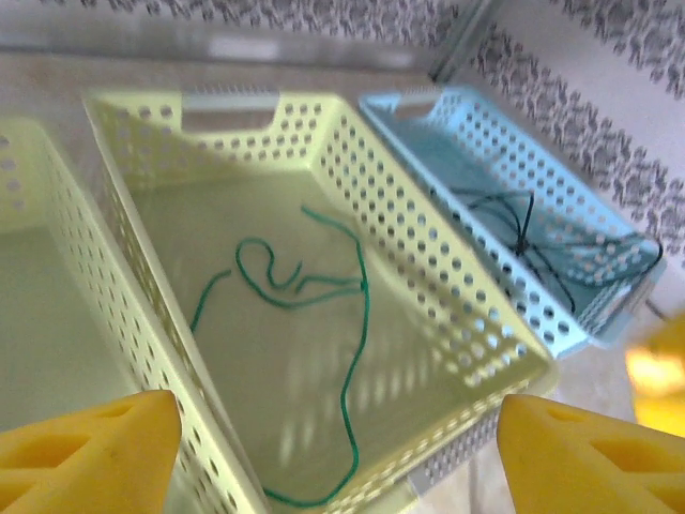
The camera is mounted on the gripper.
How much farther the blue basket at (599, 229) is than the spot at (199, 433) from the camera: 281 millimetres.
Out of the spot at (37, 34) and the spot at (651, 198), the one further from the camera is the spot at (651, 198).
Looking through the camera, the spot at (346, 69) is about 628 millimetres away.
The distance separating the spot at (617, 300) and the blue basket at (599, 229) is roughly 112 millimetres.
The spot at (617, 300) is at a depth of 375 millimetres.
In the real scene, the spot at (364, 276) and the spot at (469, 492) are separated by 173 millimetres, point to point.
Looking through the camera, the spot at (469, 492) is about 284 millimetres away.
